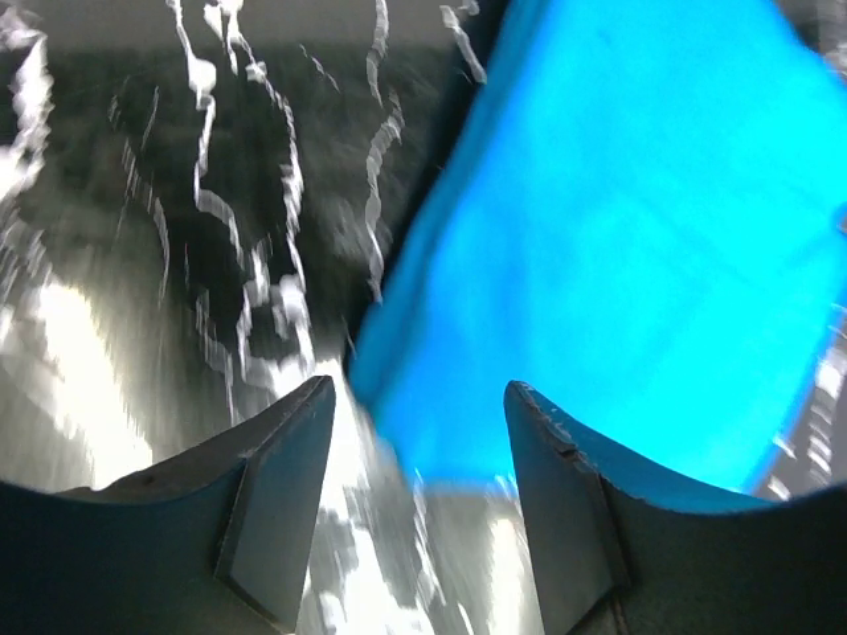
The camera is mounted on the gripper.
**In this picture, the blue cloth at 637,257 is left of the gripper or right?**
right

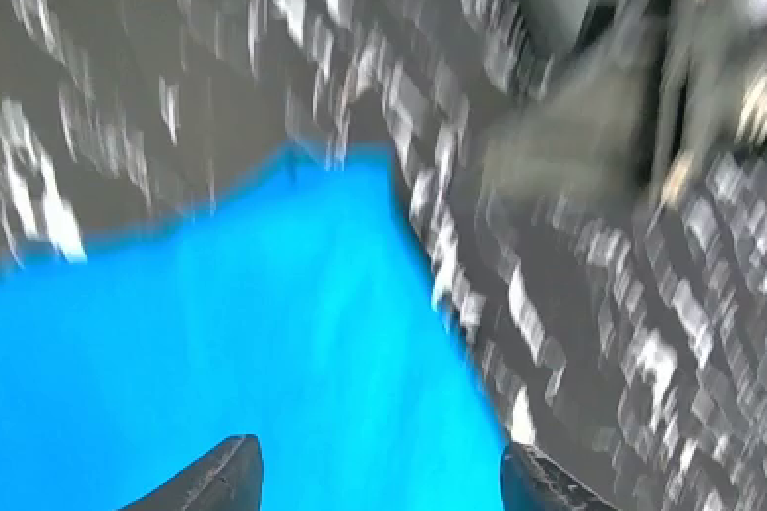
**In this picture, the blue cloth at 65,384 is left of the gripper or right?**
left

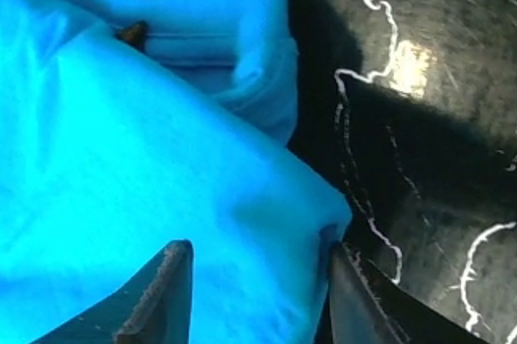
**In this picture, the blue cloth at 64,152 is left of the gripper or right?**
left

